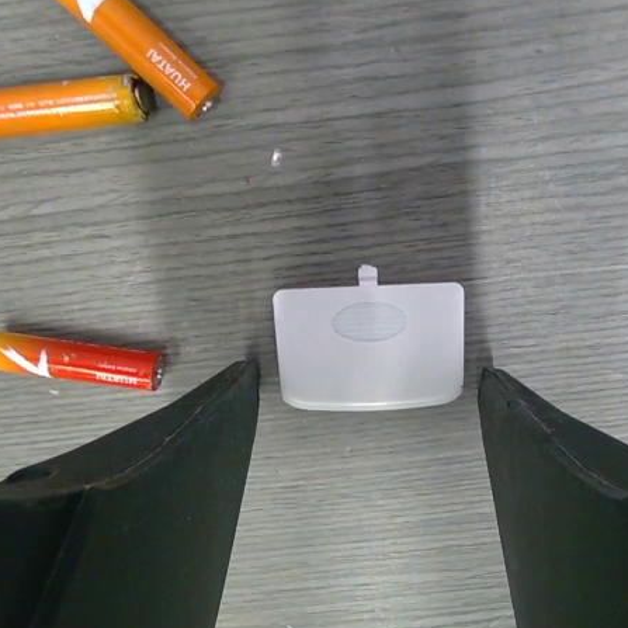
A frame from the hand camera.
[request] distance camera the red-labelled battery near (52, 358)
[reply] About 13.8 cm.
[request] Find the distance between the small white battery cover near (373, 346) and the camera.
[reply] Somewhere near 14.3 cm.
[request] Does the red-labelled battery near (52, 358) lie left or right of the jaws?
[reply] Easy: left.
